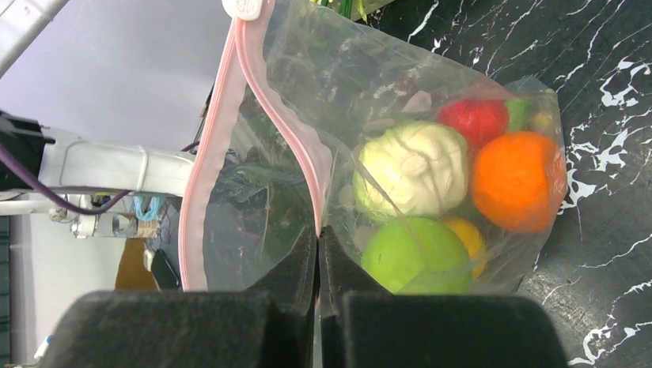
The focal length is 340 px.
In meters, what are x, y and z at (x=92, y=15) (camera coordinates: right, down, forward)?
(-0.397, -0.288, 0.576)

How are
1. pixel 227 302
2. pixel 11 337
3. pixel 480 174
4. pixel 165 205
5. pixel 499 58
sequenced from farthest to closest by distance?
pixel 11 337
pixel 165 205
pixel 499 58
pixel 480 174
pixel 227 302

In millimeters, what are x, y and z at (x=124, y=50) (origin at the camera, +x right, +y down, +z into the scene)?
(-380, -251, 639)

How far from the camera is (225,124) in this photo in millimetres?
160

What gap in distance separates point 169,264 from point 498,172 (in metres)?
0.867

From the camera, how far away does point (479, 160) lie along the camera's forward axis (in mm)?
259

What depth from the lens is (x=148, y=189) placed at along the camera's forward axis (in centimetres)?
45.8

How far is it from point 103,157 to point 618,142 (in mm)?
533

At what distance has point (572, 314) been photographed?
1.022ft

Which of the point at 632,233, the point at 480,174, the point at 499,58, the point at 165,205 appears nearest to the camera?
the point at 480,174

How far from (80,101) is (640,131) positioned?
84.2 cm

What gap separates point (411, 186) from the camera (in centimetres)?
23.7

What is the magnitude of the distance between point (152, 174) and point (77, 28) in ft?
1.124

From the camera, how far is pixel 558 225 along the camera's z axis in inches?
12.73

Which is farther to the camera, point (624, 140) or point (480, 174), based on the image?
point (624, 140)

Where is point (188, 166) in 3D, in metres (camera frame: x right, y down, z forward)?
(-0.196, -0.025, 0.487)

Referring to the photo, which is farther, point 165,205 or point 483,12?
point 165,205

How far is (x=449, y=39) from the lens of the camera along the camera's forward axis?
0.410 meters

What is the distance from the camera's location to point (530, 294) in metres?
0.336

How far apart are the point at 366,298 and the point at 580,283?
366 mm

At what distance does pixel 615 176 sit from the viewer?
0.297 m

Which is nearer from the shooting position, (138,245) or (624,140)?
(624,140)

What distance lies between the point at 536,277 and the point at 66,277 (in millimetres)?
2638
